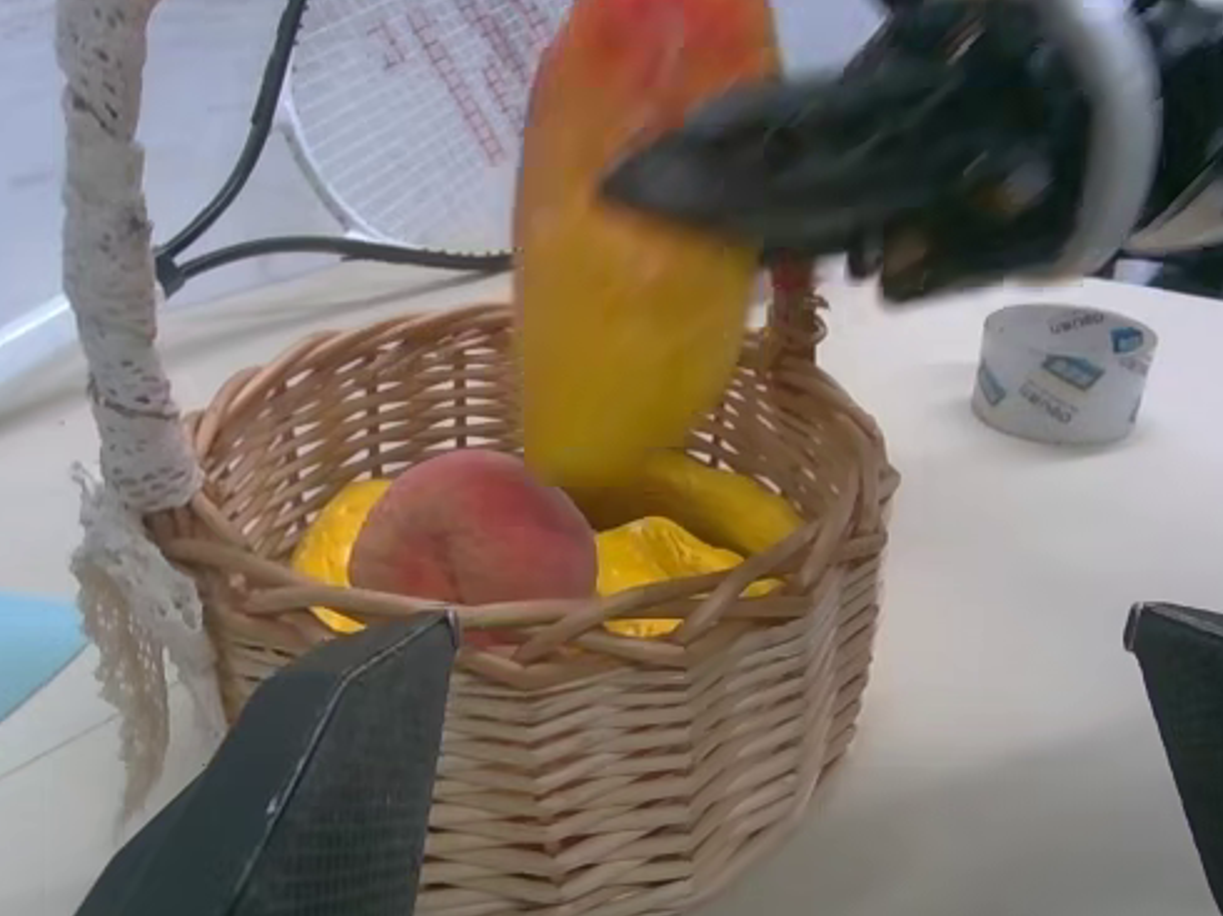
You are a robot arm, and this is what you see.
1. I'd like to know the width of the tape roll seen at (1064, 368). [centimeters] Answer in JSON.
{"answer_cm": 8}
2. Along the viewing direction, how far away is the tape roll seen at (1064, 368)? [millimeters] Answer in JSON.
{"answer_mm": 496}
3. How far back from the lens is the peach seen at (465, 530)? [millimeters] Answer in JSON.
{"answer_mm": 242}
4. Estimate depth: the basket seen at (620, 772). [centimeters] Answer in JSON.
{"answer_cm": 23}
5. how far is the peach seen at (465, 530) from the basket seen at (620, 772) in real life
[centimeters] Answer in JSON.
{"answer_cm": 7}
